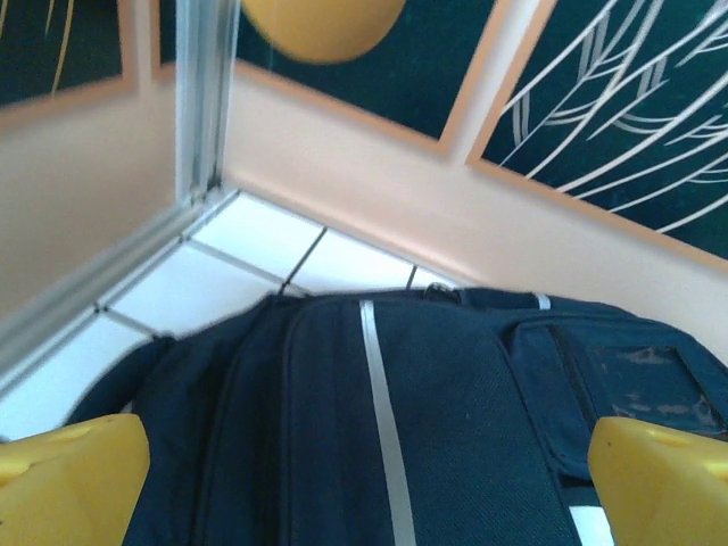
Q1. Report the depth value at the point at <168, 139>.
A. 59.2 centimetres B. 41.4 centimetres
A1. B. 41.4 centimetres

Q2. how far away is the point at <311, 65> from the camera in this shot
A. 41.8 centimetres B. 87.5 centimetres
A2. A. 41.8 centimetres

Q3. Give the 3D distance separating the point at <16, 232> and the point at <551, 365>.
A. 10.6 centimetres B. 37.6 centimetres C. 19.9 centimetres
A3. B. 37.6 centimetres

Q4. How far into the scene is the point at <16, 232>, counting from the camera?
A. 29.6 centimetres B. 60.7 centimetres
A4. A. 29.6 centimetres

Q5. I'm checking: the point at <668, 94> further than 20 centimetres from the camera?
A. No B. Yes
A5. B. Yes

